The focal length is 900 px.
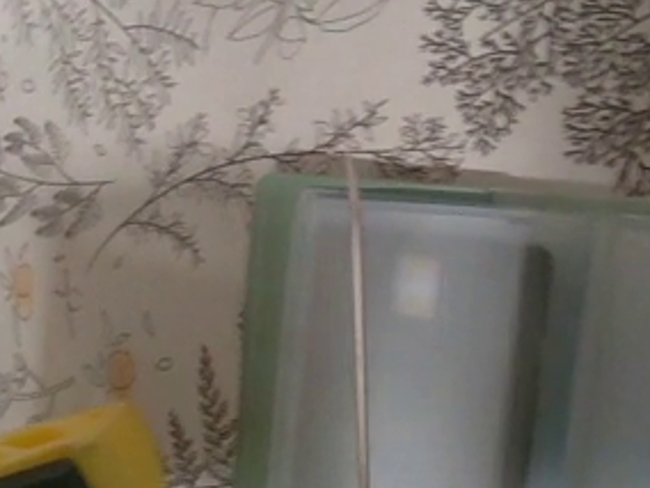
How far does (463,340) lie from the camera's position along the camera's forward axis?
0.172m

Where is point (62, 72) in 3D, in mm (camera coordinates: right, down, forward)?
(-79, -51, 277)

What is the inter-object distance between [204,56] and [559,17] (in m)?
0.100

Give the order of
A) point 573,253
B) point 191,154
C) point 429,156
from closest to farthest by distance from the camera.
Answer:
point 573,253 → point 429,156 → point 191,154

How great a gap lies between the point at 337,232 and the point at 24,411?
0.141 meters

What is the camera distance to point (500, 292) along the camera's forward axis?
0.549ft

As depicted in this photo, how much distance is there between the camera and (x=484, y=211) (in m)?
0.168

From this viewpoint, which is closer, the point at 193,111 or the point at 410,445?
the point at 410,445

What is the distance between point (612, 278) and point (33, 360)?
191 millimetres

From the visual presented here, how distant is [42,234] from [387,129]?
13.5cm

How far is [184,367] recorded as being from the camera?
23.0 centimetres

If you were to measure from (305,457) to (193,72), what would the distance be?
10.3 cm

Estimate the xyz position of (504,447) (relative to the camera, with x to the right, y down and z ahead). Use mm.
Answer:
(34, 38, 165)

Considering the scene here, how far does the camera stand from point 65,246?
0.889 ft

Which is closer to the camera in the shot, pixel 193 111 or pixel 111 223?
pixel 193 111

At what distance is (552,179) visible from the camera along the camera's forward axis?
0.164 metres

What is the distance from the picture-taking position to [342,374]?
19.3cm

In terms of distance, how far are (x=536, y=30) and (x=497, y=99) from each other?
14 millimetres

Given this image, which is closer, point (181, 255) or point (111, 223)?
point (181, 255)

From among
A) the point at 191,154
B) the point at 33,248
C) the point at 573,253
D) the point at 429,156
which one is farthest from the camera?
the point at 33,248

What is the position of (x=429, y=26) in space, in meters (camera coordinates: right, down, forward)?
(0.021, -0.044, 0.185)

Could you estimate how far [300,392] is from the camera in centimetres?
20.1

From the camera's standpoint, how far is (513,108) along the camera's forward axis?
171 millimetres
